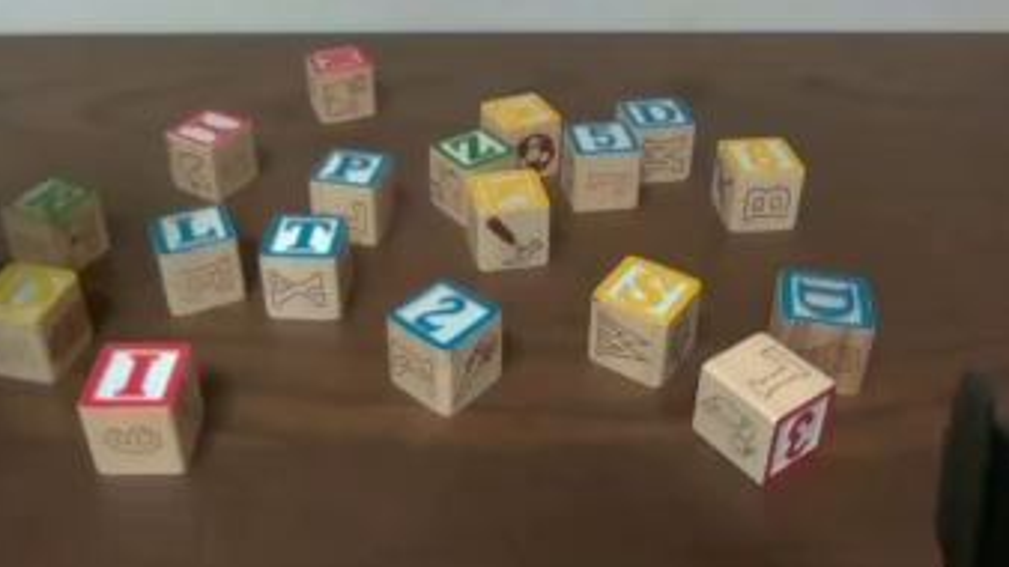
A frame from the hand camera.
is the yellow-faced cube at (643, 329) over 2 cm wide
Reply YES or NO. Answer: YES
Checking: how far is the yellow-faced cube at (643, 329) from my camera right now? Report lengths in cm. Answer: 33.8
